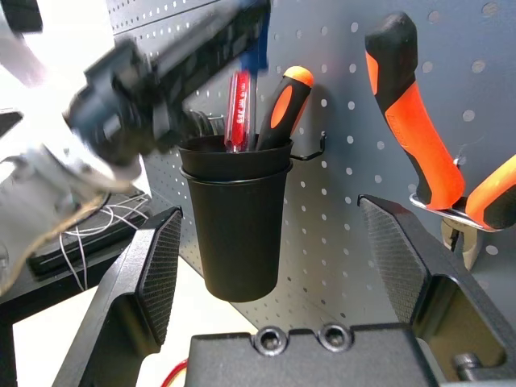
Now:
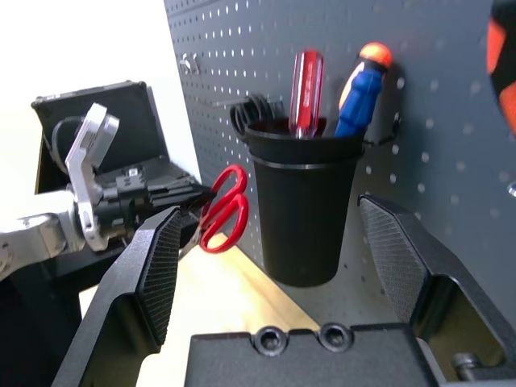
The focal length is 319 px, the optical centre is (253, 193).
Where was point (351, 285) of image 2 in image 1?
[295, 298]
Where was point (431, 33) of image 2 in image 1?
[347, 58]
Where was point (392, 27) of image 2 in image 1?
[314, 51]
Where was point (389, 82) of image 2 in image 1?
[314, 102]
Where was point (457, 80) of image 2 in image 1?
[370, 100]
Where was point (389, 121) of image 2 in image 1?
[316, 138]
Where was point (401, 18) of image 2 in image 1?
[322, 44]
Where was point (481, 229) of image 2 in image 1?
hidden
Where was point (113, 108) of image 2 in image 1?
hidden
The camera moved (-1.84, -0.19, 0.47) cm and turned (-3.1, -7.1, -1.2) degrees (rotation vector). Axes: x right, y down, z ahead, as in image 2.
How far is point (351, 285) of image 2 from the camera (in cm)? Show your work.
Match in image 1: (295, 298)
Lens distortion: small
With the camera's turn undone = (295, 298) rotated by (3.1, 7.1, 1.2) degrees = (333, 283)
Disparity in x = 333 - 351 = -18 px
Pixels from centre = 333 - 253 = 80 px
Depth = (focal length * move right - pixels from centre * move ahead) / disparity = (319 * (-1.84) - 80 * 0.47) / (-18) = (-586.96 - 37.6) / (-18) = -624.56 / (-18) = 34.7 cm
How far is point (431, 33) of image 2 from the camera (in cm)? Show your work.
Match in image 1: (347, 58)
Lens distortion: small
With the camera's turn undone = (347, 58) rotated by (3.1, 7.1, 1.2) degrees = (398, 33)
Disparity in x = 398 - 431 = -33 px
Pixels from centre = 398 - 253 = 145 px
Depth = (focal length * move right - pixels from centre * move ahead) / disparity = (319 * (-1.84) - 145 * 0.47) / (-33) = (-586.96 - 68.15) / (-33) = -655.11 / (-33) = 19.9 cm
